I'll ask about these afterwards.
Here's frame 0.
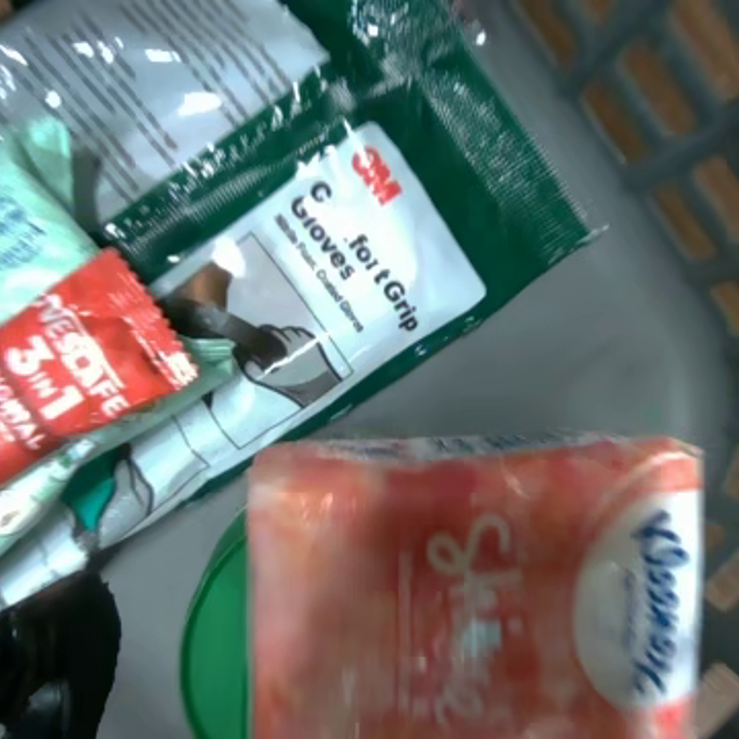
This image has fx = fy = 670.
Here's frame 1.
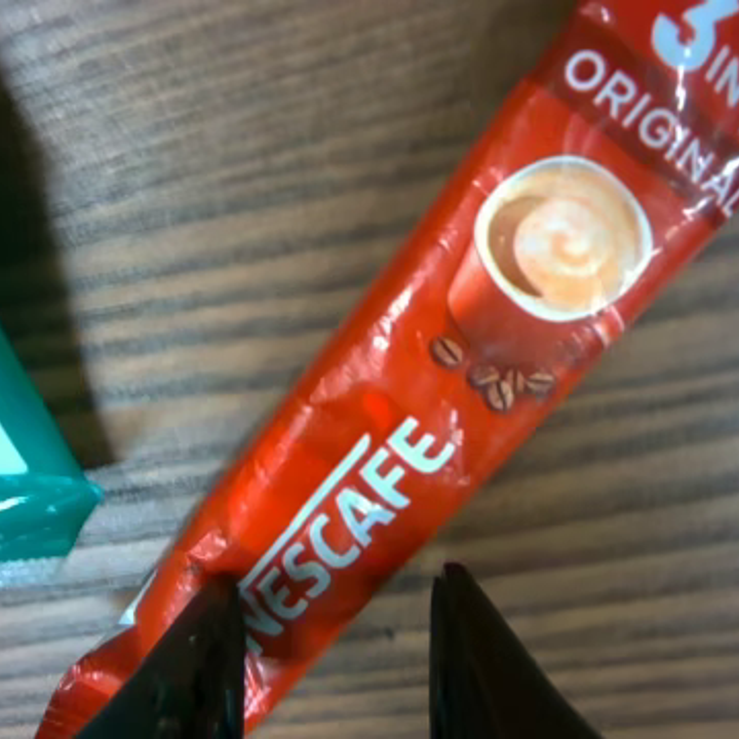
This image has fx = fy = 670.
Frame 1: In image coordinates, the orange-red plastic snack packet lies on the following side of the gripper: right.
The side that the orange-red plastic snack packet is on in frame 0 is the left.
